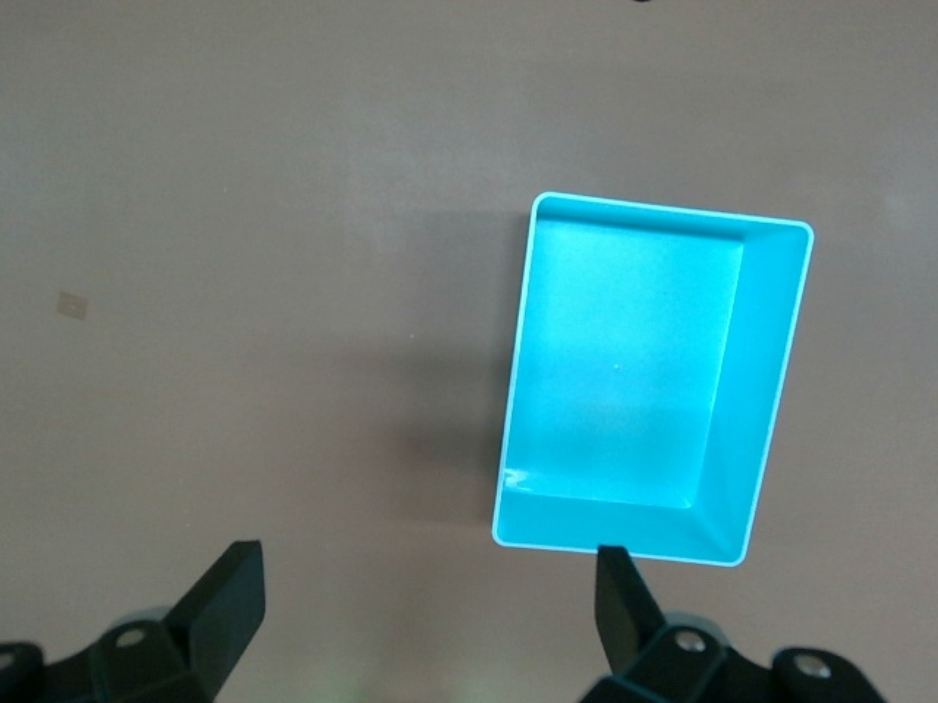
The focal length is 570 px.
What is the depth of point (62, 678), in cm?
10.2
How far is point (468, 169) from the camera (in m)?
0.560
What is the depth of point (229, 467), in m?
0.615
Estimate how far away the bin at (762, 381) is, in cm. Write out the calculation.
Actual size ≈ 25.0 cm
Edges: (512, 366), (779, 399)
Size in pixels = √((779 - 512)² + (399 - 366)²) = 269 px
Distance from the camera = focal length · actual size / size in pixels = 570 · 25.0 / 269 = 53.0 cm
